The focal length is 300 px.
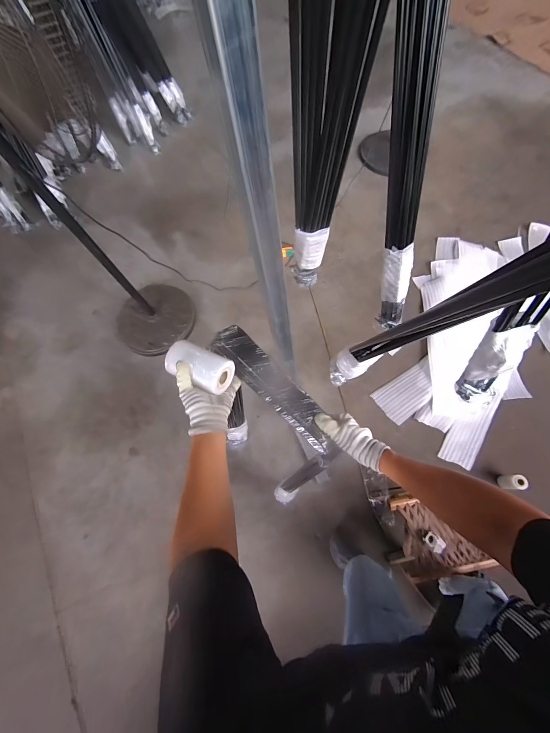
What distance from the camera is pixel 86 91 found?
74.00 inches

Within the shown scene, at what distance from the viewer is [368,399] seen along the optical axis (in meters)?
1.369

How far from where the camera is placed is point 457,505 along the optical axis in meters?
0.376

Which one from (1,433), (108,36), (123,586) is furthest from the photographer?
(108,36)

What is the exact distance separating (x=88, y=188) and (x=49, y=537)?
2.129 meters

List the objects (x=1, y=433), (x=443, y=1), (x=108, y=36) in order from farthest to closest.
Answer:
(x=108, y=36), (x=1, y=433), (x=443, y=1)

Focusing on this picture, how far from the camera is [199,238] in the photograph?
6.088 feet

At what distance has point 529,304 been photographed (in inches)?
19.49

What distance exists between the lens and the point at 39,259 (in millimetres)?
1819

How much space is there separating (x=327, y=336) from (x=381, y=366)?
0.297 m

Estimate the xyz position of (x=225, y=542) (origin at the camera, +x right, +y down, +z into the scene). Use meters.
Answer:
(-0.060, 0.213, 0.364)

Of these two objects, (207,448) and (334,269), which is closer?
(207,448)

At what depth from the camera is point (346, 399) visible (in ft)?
4.478

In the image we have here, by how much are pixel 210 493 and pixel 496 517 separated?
339 millimetres

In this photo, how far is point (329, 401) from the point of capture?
1387mm

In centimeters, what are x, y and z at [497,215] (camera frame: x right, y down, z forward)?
(118.0, -80.4, 159.6)

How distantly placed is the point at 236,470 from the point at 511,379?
1297mm

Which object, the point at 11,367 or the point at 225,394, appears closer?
the point at 225,394

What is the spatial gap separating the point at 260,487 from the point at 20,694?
3.967ft

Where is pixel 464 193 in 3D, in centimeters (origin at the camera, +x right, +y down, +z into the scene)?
(104.0, -95.1, 165.0)

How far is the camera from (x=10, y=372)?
60.49 inches

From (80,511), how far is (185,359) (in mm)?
1189

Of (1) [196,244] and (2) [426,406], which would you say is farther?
(1) [196,244]
